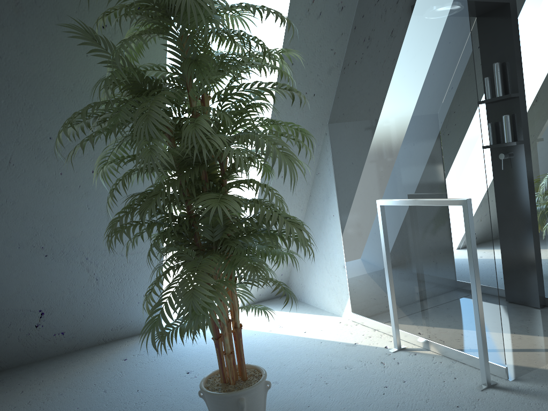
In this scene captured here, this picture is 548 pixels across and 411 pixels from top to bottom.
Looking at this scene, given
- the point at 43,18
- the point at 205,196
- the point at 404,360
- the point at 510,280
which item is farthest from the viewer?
the point at 510,280

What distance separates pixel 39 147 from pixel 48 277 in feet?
3.06

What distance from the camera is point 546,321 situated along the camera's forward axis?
2.82m

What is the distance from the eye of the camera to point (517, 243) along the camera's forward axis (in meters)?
3.11

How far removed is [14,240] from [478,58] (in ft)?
10.3

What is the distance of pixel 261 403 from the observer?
6.45 ft

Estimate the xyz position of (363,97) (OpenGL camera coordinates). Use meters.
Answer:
(0.53, 0.64, -2.81)

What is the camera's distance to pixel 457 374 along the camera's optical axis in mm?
2303

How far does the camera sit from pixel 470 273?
6.97 ft

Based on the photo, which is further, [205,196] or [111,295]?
[111,295]

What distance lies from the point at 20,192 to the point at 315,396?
73.0 inches

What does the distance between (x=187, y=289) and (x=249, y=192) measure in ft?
6.41

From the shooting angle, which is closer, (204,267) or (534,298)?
(204,267)

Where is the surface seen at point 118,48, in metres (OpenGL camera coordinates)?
(-0.52, 0.53, -1.59)

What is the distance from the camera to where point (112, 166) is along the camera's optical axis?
204 centimetres

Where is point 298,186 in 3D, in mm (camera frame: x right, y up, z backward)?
(180, 138, -3440)

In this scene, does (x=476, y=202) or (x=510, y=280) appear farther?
(x=510, y=280)

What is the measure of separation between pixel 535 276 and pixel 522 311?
237 mm

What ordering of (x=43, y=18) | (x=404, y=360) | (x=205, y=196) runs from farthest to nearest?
(x=404, y=360), (x=43, y=18), (x=205, y=196)

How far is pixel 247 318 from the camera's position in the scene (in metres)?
3.67

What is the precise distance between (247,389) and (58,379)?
1.68 metres

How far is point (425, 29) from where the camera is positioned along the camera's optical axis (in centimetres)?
230

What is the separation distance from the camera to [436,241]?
2.46 meters
